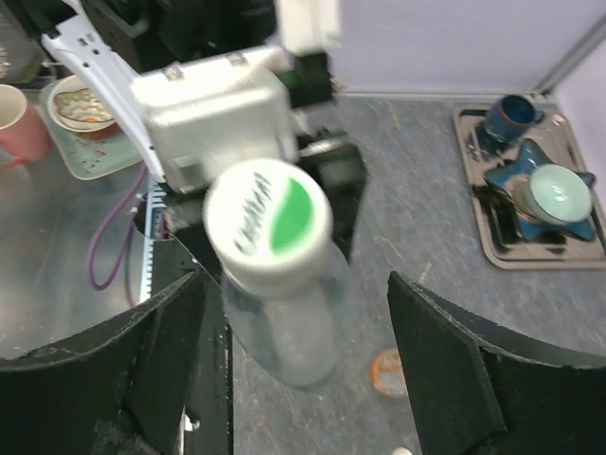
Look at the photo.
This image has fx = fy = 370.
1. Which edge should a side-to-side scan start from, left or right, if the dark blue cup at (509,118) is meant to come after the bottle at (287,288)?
left
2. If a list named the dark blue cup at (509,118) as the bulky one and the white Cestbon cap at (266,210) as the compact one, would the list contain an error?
no
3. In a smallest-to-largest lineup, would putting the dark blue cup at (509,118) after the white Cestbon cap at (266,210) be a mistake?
no
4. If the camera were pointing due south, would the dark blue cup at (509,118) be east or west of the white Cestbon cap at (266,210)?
west
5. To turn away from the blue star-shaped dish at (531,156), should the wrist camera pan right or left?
left
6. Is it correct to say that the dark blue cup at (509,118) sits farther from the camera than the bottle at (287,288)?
yes
